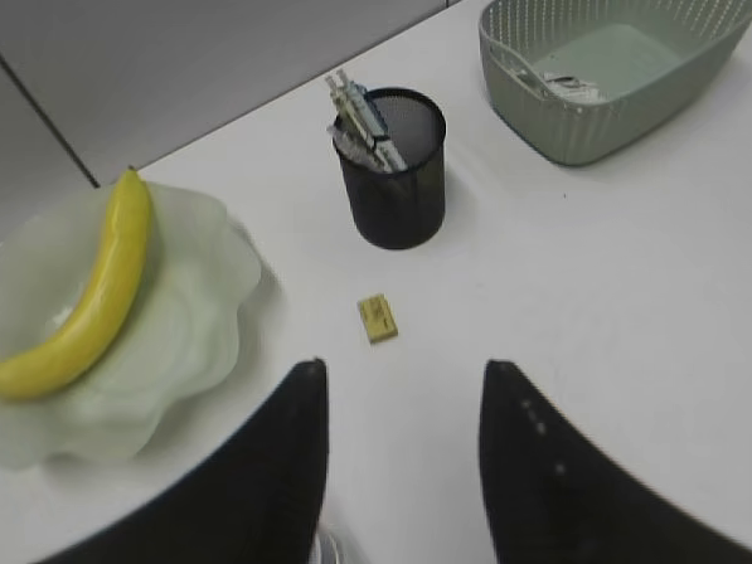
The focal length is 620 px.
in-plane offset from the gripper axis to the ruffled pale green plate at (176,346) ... left: 16 centimeters, down: 17 centimeters
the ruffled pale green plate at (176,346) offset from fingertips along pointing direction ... 31 centimeters
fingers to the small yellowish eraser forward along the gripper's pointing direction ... 31 centimeters
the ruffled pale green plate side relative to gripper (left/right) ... left
